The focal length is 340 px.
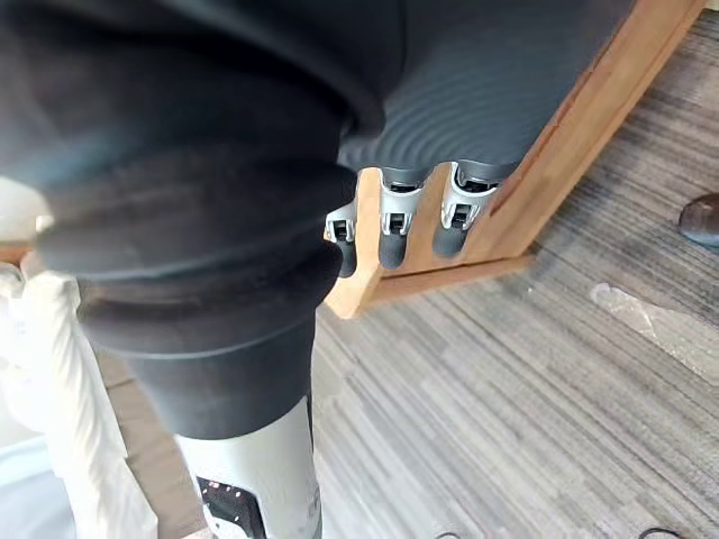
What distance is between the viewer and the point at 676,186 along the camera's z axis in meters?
0.49

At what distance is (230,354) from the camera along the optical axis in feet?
0.20

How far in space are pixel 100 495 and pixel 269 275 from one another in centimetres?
154.6

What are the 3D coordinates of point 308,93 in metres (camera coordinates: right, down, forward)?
(-0.006, -0.028, 0.050)

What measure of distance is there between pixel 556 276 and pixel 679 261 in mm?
165

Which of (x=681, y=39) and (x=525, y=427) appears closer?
(x=681, y=39)

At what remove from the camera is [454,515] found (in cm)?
86.2

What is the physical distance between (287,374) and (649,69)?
61.6cm

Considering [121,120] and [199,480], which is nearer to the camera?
[121,120]

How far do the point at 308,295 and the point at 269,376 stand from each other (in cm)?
1.8

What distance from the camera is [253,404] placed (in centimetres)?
6.7

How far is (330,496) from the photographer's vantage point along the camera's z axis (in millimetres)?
1232

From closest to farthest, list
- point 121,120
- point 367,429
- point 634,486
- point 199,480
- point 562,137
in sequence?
point 121,120, point 199,480, point 562,137, point 634,486, point 367,429

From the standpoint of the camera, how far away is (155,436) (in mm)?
1319

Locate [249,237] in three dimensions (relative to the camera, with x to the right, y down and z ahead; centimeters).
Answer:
(-1.5, -0.7, 5.1)

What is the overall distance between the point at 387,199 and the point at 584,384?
64.1cm

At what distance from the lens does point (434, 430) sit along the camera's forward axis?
0.86 meters

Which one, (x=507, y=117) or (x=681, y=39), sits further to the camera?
(x=681, y=39)

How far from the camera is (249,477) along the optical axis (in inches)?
2.85

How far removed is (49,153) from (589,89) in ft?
1.65

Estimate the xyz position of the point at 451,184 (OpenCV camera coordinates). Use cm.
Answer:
(4.2, -4.1, 14.1)

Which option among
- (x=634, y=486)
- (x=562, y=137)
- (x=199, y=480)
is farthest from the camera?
(x=634, y=486)

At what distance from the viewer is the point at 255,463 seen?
7.2 cm
